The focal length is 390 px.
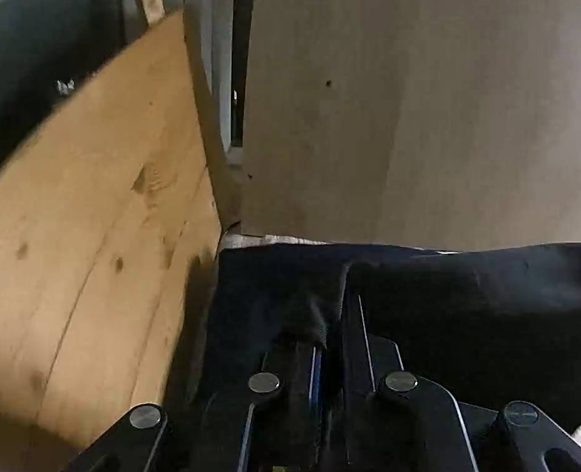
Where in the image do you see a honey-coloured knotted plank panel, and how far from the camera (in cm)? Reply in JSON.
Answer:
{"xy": [77, 230], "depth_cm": 20.3}

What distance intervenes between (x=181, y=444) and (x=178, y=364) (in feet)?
0.955

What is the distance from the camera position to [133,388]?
0.844 feet

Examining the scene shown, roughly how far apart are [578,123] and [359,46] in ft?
0.968

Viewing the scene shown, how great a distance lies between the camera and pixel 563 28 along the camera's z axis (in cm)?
29.5

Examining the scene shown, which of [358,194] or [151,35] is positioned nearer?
[151,35]

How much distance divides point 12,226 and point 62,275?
0.049 meters

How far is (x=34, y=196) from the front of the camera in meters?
0.164

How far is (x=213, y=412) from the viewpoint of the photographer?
72mm

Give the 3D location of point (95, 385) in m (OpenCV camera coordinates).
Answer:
(-0.127, 0.097, 0.213)

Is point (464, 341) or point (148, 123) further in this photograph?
point (148, 123)

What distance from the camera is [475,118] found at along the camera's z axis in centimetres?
36.2

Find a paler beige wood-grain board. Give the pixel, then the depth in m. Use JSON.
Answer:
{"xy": [434, 74], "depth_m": 0.343}

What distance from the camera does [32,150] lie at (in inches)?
6.23

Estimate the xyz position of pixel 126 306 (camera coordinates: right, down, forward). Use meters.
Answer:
(-0.119, 0.052, 0.260)

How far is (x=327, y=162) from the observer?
1.356 ft

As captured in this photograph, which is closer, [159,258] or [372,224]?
[159,258]

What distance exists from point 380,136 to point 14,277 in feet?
1.158

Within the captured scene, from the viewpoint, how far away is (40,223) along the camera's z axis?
0.556 feet
